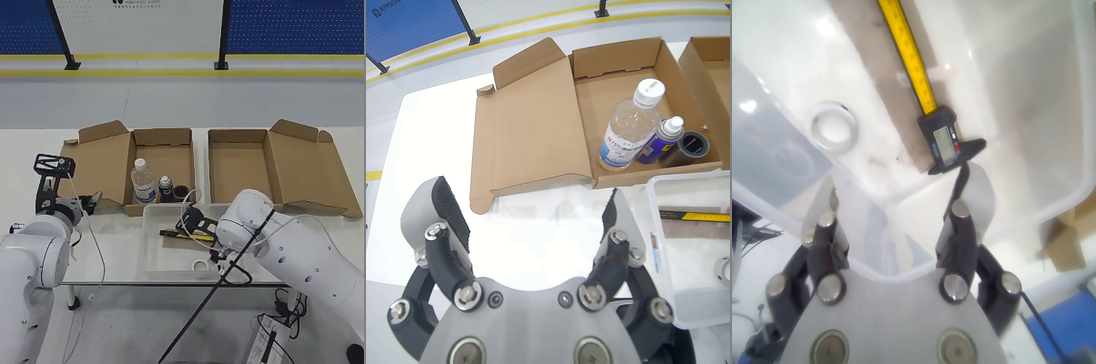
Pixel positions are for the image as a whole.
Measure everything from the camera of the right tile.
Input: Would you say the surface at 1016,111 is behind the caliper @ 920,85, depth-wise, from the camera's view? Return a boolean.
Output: True
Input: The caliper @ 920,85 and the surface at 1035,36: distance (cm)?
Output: 11.9
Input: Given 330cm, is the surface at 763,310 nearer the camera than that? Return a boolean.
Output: True
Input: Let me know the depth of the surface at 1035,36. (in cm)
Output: 14.6
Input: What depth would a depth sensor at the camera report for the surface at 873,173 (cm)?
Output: 19.7
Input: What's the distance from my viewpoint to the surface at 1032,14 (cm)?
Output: 13.6
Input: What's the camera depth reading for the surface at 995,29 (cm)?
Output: 13.8
